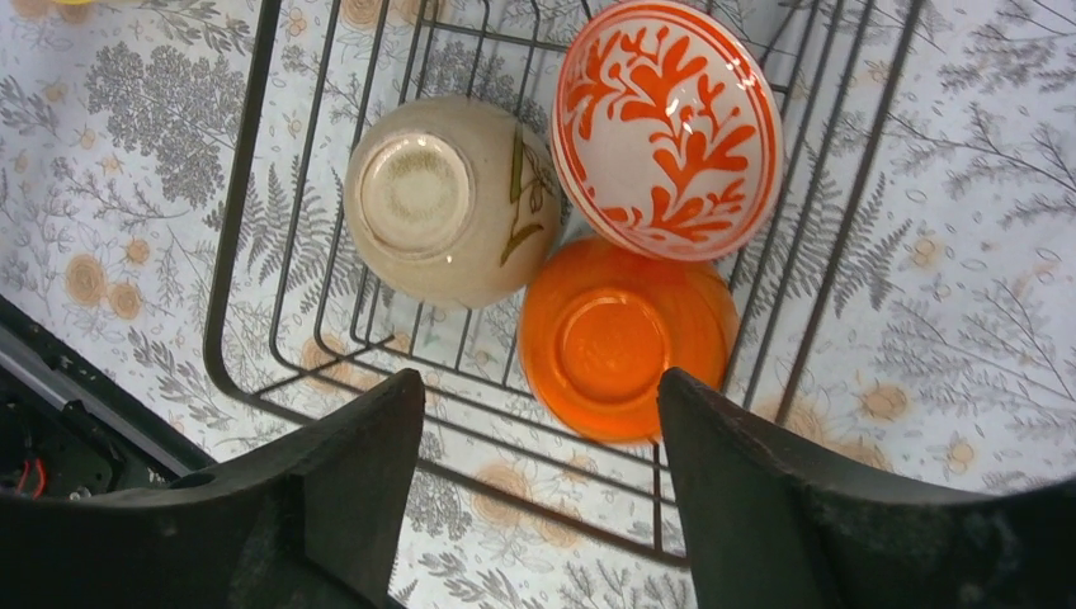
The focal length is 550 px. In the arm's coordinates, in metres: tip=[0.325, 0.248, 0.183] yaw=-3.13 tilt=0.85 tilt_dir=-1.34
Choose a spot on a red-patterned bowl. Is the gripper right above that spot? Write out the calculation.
Red-patterned bowl: pixel (666, 119)
Spot straight below the gripper: (597, 340)
Offset right in the picture ≈ 0.029 m
Offset up in the picture ≈ 0.109 m
Picture right, in the arm's axes = (cos(yaw), sin(yaw)) = (cos(-3.13), sin(-3.13)) = (-1.000, -0.012)
Picture up, in the arm's axes = (-sin(yaw), cos(yaw)) = (0.012, -1.000)
Move = offset right × picture right + offset up × picture up = 0.029 × (-1.000, -0.012) + 0.109 × (0.012, -1.000) = (-0.028, -0.109) m
Target = tip + move = (0.325, 0.248) + (-0.028, -0.109) = (0.297, 0.139) m
Distance to move = √((-0.028)² + (-0.109)²) = 0.113 m
Lined up (within 0.02 m)? 0.113 ≥ 0.02, so no
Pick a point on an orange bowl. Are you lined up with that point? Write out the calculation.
Orange bowl: pixel (629, 316)
Spot straight below the gripper: (597, 340)
Offset right in the picture ≈ 0.015 m
Offset up in the picture ≈ 0.011 m
Picture right, in the arm's axes = (cos(yaw), sin(yaw)) = (cos(-3.13), sin(-3.13)) = (-1.000, -0.012)
Picture up, in the arm's axes = (-sin(yaw), cos(yaw)) = (0.012, -1.000)
Move = offset right × picture right + offset up × picture up = 0.015 × (-1.000, -0.012) + 0.011 × (0.012, -1.000) = (-0.015, -0.011) m
Target = tip + move = (0.325, 0.248) + (-0.015, -0.011) = (0.310, 0.237) m
Distance to move = √((-0.015)² + (-0.011)²) = 0.019 m
Lined up (within 0.02 m)? 0.019 < 0.02, so yes
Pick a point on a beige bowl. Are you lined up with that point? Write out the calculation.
Beige bowl: pixel (449, 187)
Spot straight below the gripper: (597, 340)
Offset right in the picture ≈ -0.065 m
Offset up in the picture ≈ 0.070 m
Picture right, in the arm's axes = (cos(yaw), sin(yaw)) = (cos(-3.13), sin(-3.13)) = (-1.000, -0.012)
Picture up, in the arm's axes = (-sin(yaw), cos(yaw)) = (0.012, -1.000)
Move = offset right × picture right + offset up × picture up = -0.065 × (-1.000, -0.012) + 0.070 × (0.012, -1.000) = (0.066, -0.069) m
Target = tip + move = (0.325, 0.248) + (0.066, -0.069) = (0.391, 0.179) m
Distance to move = √(0.066² + (-0.069)²) = 0.095 m
Lined up (within 0.02 m)? 0.095 ≥ 0.02, so no
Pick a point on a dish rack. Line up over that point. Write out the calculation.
Dish rack: pixel (453, 43)
Spot straight below the gripper: (597, 340)
Offset right in the picture ≈ -0.099 m
Offset up in the picture ≈ 0.173 m
Picture right, in the arm's axes = (cos(yaw), sin(yaw)) = (cos(-3.13), sin(-3.13)) = (-1.000, -0.012)
Picture up, in the arm's axes = (-sin(yaw), cos(yaw)) = (0.012, -1.000)
Move = offset right × picture right + offset up × picture up = -0.099 × (-1.000, -0.012) + 0.173 × (0.012, -1.000) = (0.101, -0.172) m
Target = tip + move = (0.325, 0.248) + (0.101, -0.172) = (0.426, 0.076) m
Distance to move = √(0.101² + (-0.172)²) = 0.199 m
Already lined up (within 0.02 m)? 0.199 ≥ 0.02, so no
